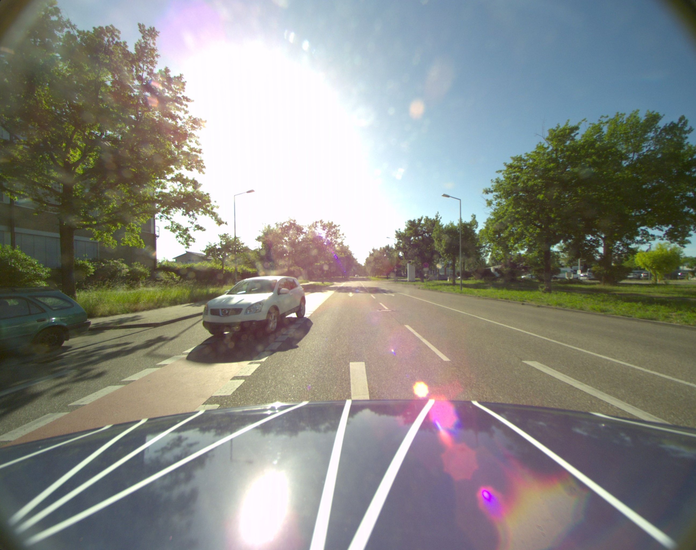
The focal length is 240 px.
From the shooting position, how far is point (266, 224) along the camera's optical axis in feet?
111

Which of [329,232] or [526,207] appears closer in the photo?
[526,207]

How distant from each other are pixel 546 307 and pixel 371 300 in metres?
9.14

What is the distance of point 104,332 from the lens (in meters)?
7.66

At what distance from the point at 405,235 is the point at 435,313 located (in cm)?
2636

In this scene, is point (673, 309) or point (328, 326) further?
point (673, 309)

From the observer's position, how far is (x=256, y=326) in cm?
605

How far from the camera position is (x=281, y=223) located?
45978mm

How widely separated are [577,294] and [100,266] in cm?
3214

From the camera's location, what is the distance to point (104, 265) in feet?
57.7

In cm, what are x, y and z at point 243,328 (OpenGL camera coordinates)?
(-256, -123, -591)

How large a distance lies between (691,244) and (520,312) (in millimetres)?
13407

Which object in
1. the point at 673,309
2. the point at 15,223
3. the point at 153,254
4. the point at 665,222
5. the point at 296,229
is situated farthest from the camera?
the point at 296,229

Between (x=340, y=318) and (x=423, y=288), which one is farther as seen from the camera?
(x=423, y=288)

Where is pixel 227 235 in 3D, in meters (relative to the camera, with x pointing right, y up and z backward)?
(-11.24, 3.85, -22.49)

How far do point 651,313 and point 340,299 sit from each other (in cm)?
1431

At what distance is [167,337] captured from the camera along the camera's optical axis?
733 cm

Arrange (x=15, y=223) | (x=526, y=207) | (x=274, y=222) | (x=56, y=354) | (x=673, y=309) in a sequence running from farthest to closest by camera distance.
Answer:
(x=274, y=222) → (x=15, y=223) → (x=526, y=207) → (x=673, y=309) → (x=56, y=354)

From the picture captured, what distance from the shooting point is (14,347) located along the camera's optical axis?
16.1ft

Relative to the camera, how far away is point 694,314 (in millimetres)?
8084

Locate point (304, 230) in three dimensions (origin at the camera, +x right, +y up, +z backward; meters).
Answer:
(-8.83, 9.33, -48.20)

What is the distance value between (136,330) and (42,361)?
8.99ft

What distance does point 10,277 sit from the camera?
10.3 m
